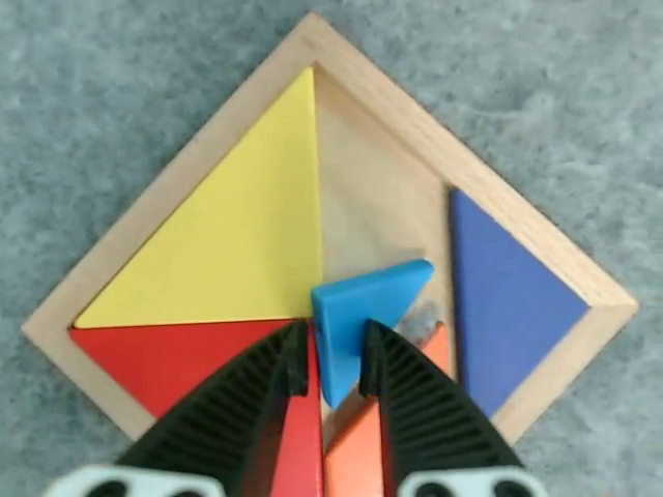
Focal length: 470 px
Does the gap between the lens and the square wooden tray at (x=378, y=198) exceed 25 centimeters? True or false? False
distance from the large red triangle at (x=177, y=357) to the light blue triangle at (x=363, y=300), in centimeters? 5.2
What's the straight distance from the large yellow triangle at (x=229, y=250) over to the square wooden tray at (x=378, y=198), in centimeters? 4.4
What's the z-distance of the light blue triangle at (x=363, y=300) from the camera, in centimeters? 12.1
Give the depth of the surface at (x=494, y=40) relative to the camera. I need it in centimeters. 13.7
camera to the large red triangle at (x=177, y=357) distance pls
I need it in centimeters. 12.5
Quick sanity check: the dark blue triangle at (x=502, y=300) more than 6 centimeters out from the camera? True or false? True
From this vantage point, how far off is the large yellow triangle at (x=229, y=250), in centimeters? 12.7
